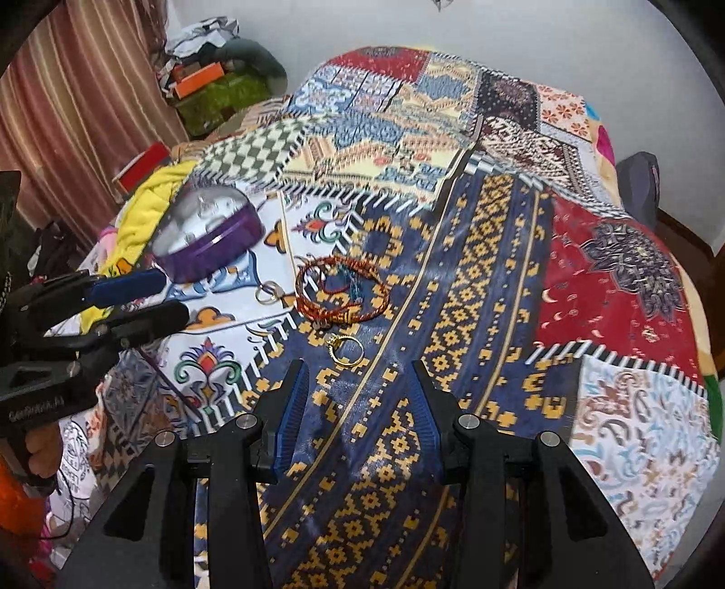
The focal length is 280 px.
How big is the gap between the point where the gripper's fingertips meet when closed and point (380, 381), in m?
0.03

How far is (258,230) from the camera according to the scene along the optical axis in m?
0.23

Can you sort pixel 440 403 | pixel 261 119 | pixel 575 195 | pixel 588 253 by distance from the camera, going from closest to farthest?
pixel 440 403 → pixel 588 253 → pixel 575 195 → pixel 261 119

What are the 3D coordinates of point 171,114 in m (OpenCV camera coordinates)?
(-1.139, -1.163, 1.193)

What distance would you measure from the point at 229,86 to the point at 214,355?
1.66 m

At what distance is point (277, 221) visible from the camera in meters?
0.24

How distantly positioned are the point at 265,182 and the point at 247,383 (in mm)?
215

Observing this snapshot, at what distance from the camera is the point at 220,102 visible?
3.693 feet

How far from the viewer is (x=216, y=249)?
0.20 meters

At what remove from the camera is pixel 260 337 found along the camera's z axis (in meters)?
0.18

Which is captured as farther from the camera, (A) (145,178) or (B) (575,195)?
(A) (145,178)

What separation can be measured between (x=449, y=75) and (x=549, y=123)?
259 mm

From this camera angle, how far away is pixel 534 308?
15.7 centimetres

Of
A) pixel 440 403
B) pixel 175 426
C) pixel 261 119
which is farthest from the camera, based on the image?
pixel 261 119

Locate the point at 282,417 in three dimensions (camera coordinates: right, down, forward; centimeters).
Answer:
(-2.2, 3.7, 8.0)

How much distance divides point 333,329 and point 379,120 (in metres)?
0.28

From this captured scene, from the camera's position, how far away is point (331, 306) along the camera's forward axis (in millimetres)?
184

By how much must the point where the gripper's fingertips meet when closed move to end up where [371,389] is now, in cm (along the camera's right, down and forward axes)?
(0.9, 1.4, 2.3)

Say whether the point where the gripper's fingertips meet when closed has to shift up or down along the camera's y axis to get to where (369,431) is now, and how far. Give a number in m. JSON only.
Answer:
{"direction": "down", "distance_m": 0.035}

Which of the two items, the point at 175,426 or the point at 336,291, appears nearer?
the point at 175,426

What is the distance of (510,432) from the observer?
0.10 metres

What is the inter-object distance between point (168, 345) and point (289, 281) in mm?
103

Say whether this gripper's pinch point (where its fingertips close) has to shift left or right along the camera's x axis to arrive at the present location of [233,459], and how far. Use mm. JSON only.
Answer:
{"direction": "left", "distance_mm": 33}

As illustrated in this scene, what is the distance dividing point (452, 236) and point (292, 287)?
12.1cm

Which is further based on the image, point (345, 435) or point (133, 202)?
point (133, 202)

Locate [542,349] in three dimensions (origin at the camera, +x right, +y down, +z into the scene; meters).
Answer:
(0.108, 0.028, 0.131)

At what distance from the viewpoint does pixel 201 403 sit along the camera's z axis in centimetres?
14.3
